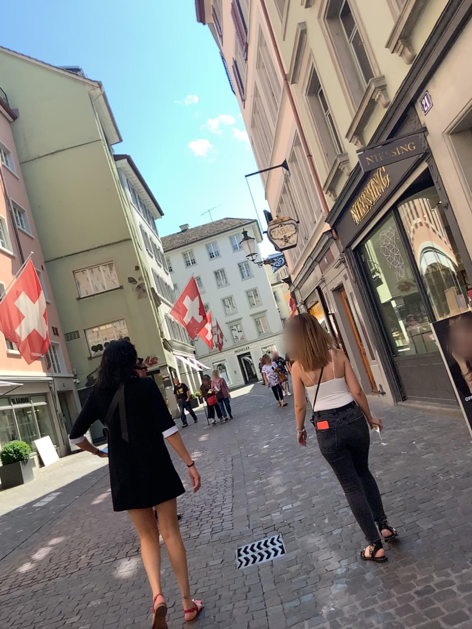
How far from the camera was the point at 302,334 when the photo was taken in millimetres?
3371

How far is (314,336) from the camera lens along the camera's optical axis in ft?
11.0

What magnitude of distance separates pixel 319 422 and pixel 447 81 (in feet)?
10.8

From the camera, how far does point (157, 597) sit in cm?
301

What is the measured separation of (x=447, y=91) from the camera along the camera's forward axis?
4.54m

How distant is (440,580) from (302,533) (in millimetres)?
1441

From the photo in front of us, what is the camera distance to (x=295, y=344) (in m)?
3.39

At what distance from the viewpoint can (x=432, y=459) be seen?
475 centimetres

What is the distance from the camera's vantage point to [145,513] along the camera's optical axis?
121 inches

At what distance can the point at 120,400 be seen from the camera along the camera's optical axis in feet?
10.2

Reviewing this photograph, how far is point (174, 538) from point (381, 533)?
4.08 feet

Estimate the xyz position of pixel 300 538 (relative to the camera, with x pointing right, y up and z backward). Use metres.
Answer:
(0.47, -1.67, -3.89)

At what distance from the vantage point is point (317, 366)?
10.9 ft

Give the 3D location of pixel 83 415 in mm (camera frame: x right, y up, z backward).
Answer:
(-915, -612, -3135)

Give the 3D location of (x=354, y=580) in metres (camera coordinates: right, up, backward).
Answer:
(0.67, -1.52, -2.98)
